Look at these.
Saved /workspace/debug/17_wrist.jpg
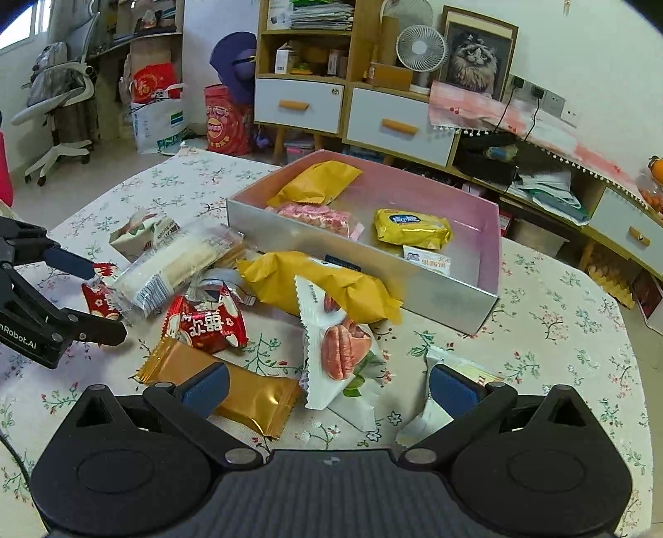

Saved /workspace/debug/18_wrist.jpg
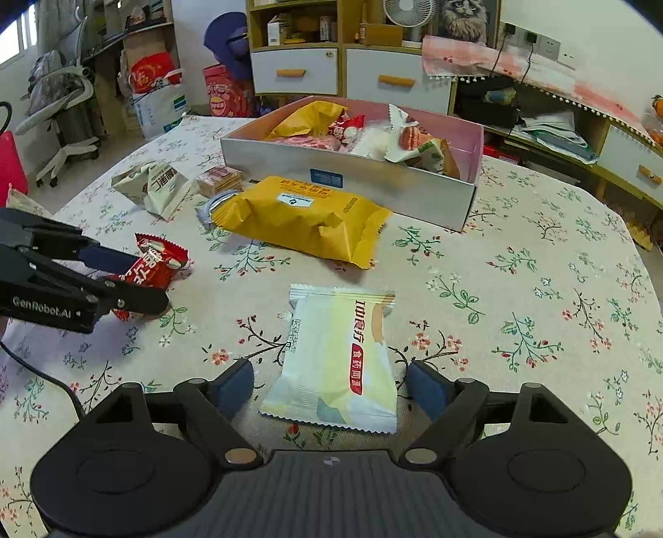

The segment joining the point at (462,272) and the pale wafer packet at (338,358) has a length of twelve centimetres.
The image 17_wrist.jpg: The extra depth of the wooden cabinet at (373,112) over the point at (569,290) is fifty-eight centimetres.
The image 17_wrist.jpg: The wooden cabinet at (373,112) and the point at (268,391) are ninety-nine centimetres apart.
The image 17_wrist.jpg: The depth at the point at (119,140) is one hundred fifty-two centimetres.
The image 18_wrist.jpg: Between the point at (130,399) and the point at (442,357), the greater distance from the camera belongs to the point at (442,357).
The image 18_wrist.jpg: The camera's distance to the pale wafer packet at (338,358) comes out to fourteen centimetres.
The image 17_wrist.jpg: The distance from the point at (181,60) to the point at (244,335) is one hundred ninety-five centimetres.
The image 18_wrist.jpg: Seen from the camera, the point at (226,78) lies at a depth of one hundred seven centimetres.
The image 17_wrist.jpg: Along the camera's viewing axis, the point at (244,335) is nineteen centimetres out.
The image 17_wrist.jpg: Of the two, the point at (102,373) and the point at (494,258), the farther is the point at (494,258).
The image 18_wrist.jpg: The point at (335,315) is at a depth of fifteen centimetres.
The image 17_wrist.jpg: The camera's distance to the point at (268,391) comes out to seventeen centimetres.
